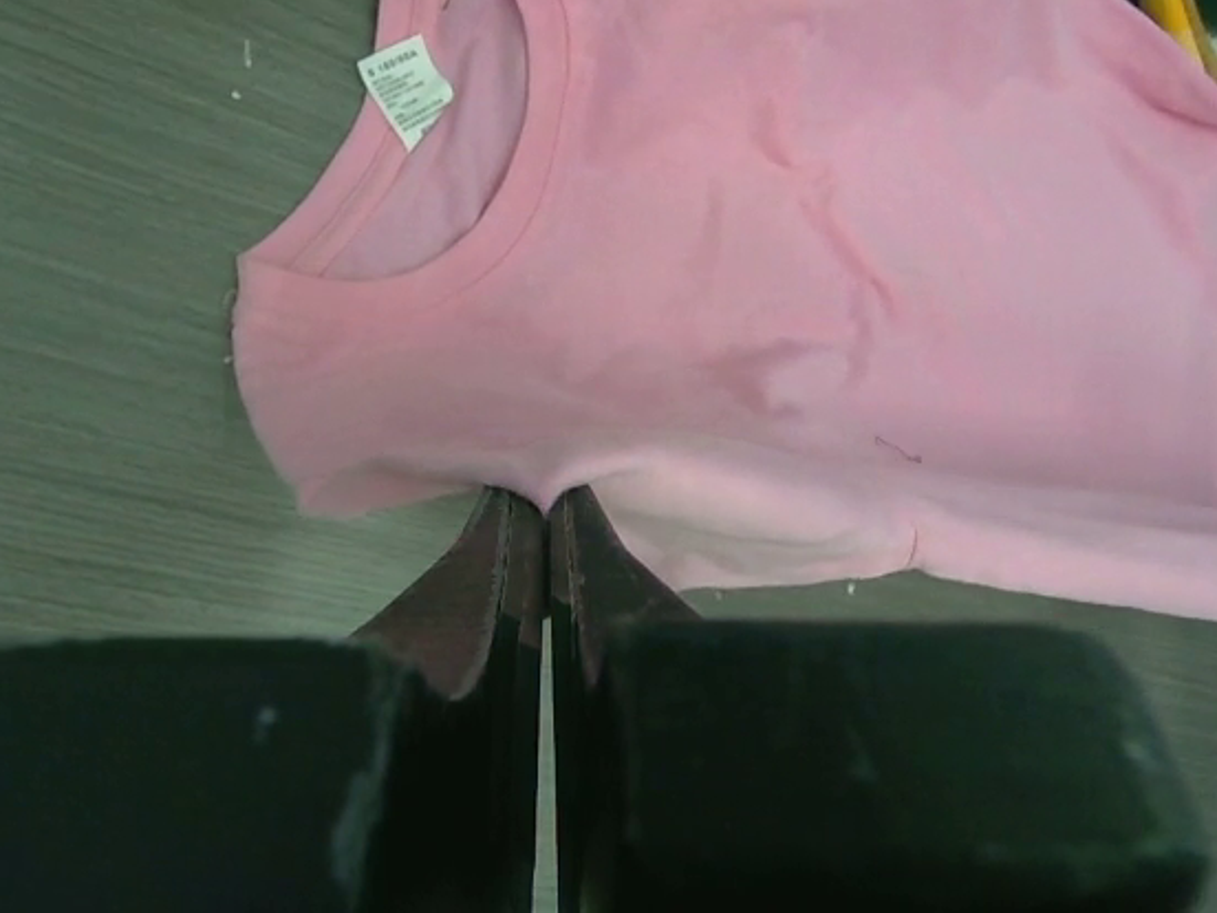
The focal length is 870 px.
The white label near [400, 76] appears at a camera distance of 0.354 m.
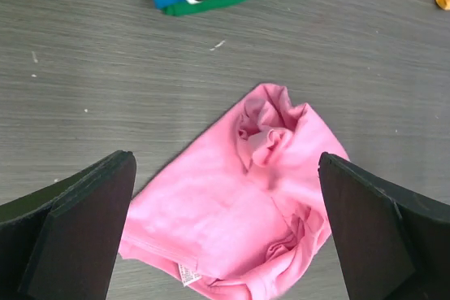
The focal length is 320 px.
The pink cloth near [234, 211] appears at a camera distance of 0.375 m.
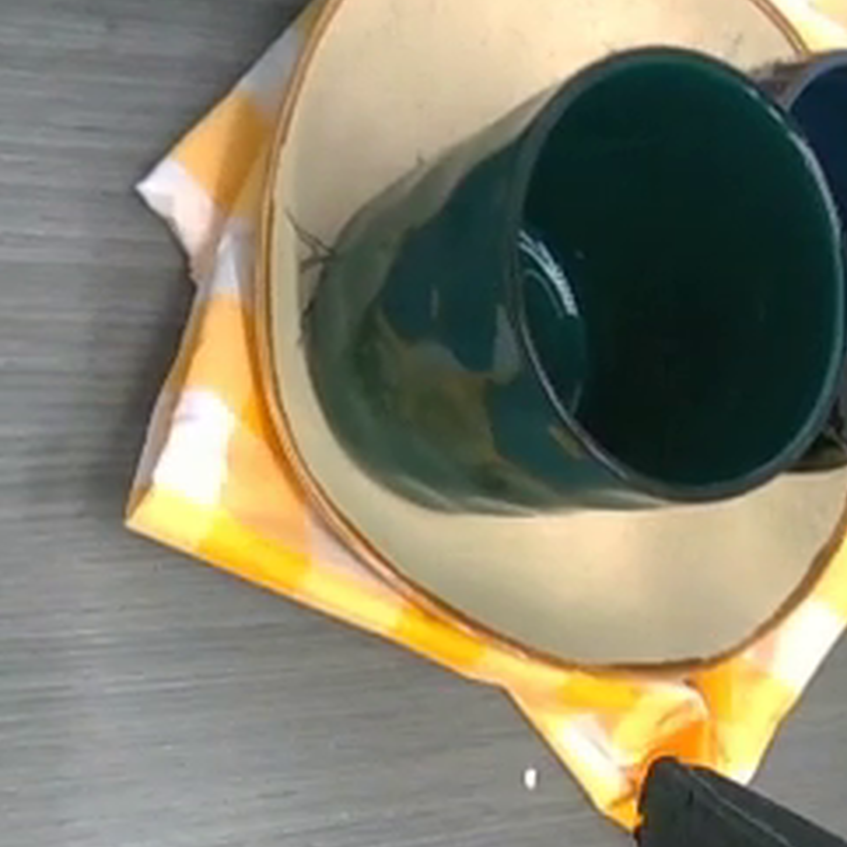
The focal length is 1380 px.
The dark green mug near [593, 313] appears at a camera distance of 0.345 m.
